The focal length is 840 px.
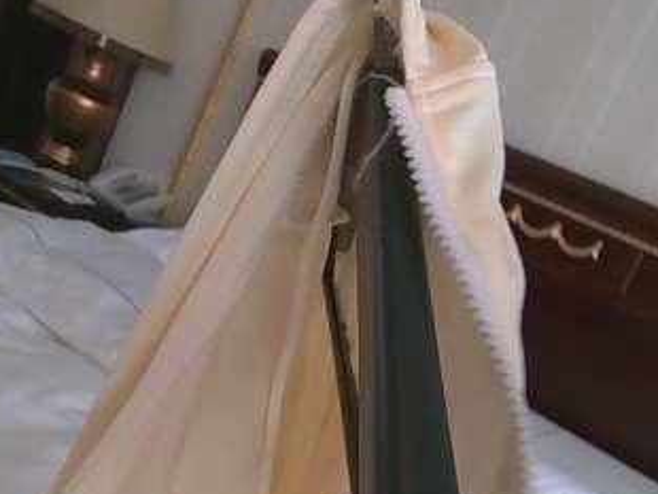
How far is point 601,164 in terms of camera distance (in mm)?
1953

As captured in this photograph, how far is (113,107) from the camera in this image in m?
2.717

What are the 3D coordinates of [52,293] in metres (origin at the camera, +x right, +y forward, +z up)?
(-0.442, 1.353, -0.077)

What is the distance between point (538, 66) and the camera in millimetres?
2083

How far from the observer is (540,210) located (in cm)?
196.6

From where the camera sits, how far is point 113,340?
1240 millimetres

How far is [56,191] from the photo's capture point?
7.770 ft

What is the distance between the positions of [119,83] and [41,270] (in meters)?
1.597

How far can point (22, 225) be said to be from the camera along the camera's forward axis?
1.610 metres

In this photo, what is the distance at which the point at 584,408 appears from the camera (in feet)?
6.026

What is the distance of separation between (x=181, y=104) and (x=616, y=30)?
1.382 metres

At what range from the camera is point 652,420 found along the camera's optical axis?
1751mm

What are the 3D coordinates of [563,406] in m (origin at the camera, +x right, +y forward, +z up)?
(0.536, 1.865, -0.364)

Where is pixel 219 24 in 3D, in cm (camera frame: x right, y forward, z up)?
(-33.9, 271.8, 69.1)

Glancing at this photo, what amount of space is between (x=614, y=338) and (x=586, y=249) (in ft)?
0.697
